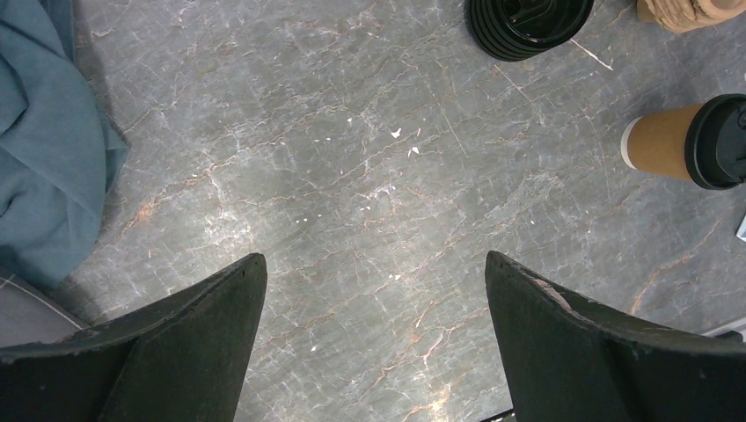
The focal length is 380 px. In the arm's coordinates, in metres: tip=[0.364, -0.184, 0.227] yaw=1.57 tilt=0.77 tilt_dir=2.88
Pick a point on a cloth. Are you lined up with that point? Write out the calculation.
Cloth: pixel (63, 149)
Going straight down, the gripper lands at: (320, 200)
Offset right in the image ~ -0.182 m
Offset up in the image ~ 0.047 m
Image right, in the arm's axes = (cos(yaw), sin(yaw)) = (cos(1.57), sin(1.57)) = (0.001, 1.000)
Image up, in the arm's axes = (-sin(yaw), cos(yaw)) = (-1.000, 0.001)
Move = offset right * image right + offset up * image up = -0.182 * (0.001, 1.000) + 0.047 * (-1.000, 0.001) = (-0.047, -0.182) m
New position = tip + move = (0.364, -0.184) + (-0.047, -0.182) = (0.317, -0.366) m
Distance to move = sqrt((-0.047)**2 + (-0.182)**2) = 0.188 m
Lined up (within 0.02 m)? 0.188 >= 0.02, so no
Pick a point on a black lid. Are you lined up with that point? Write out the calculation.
Black lid: pixel (716, 135)
Going straight down, the gripper lands at: (320, 200)
Offset right in the image ~ 0.339 m
Offset up in the image ~ 0.058 m
Image right, in the arm's axes = (cos(yaw), sin(yaw)) = (cos(1.57), sin(1.57)) = (0.001, 1.000)
Image up, in the arm's axes = (-sin(yaw), cos(yaw)) = (-1.000, 0.001)
Move = offset right * image right + offset up * image up = 0.339 * (0.001, 1.000) + 0.058 * (-1.000, 0.001) = (-0.058, 0.339) m
New position = tip + move = (0.364, -0.184) + (-0.058, 0.339) = (0.306, 0.155) m
Distance to move = sqrt((-0.058)**2 + 0.339**2) = 0.344 m
Lined up (within 0.02 m)? 0.344 >= 0.02, so no
